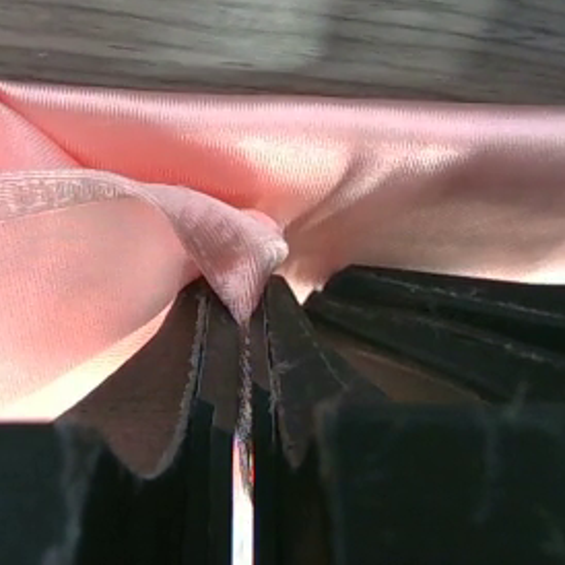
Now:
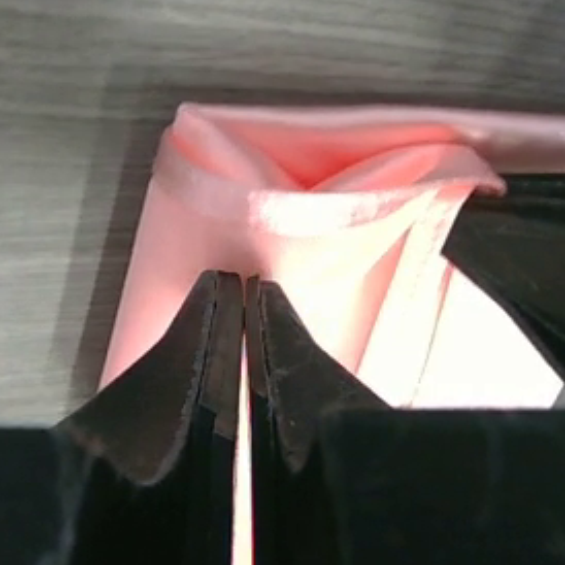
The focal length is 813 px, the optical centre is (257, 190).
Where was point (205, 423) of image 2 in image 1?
on the gripper
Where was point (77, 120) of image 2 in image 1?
out of view
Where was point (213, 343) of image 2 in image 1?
on the gripper
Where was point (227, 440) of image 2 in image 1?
on the gripper
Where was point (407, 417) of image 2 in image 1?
on the gripper
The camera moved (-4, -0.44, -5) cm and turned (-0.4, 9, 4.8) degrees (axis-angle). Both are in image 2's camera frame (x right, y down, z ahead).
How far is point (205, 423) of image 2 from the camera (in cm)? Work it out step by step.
Match in image 1: it moves with the camera, so can't triangulate
Estimated depth: about 7.9 cm
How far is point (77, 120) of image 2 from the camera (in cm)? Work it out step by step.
Match in image 1: out of view, so can't triangulate
Estimated depth: about 15.4 cm
